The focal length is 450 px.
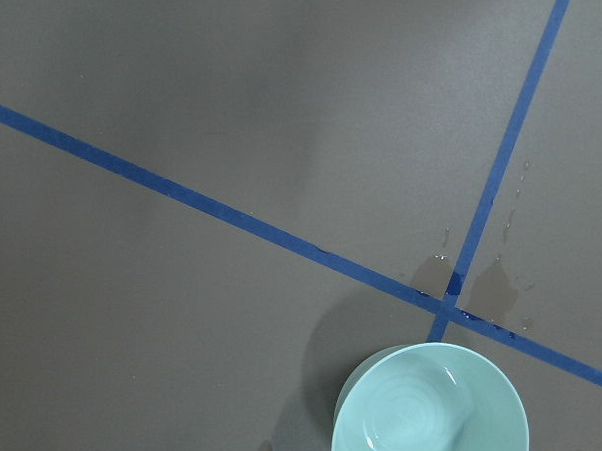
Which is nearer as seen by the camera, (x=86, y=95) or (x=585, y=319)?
(x=86, y=95)

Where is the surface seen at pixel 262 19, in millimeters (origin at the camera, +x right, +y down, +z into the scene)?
(-26, -137, 301)

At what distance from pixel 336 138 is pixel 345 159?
0.015 metres

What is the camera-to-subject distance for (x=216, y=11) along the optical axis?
0.977ft

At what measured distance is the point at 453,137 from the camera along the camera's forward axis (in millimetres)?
315

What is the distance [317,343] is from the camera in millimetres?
299

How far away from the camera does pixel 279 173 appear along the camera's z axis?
30.0 centimetres

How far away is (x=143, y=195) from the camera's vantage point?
0.289m

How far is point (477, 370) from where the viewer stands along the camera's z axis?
0.910ft

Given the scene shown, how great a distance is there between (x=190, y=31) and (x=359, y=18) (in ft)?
0.374

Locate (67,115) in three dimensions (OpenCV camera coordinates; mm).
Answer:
(-147, -69, 285)

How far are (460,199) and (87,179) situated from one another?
0.247 metres

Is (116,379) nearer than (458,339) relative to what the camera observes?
Yes

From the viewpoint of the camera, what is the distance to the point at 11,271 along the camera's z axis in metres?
0.278

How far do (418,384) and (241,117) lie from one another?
0.698 ft

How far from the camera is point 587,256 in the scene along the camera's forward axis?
1.065ft

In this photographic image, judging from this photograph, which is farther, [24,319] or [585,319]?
[585,319]

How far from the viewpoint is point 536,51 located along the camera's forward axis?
0.324 metres

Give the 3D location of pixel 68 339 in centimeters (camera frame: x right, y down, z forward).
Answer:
(-14.5, 7.1, 28.1)

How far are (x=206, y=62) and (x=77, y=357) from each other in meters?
0.205

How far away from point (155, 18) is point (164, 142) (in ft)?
0.264
